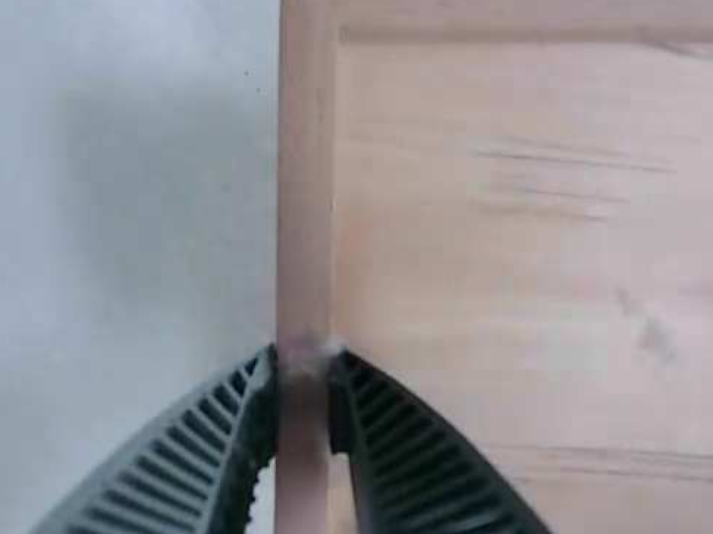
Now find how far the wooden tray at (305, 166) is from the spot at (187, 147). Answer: Approx. 45 mm.
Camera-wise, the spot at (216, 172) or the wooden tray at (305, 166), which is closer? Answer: The wooden tray at (305, 166).
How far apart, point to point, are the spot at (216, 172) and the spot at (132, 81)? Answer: Approx. 29 mm.
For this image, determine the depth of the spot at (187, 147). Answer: Approx. 156 mm.
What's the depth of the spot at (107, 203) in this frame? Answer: Approx. 154 mm.
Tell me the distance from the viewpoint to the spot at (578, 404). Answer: Approx. 151 mm.
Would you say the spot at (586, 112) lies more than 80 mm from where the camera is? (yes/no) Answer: Yes.
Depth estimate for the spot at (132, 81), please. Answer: Approx. 155 mm.
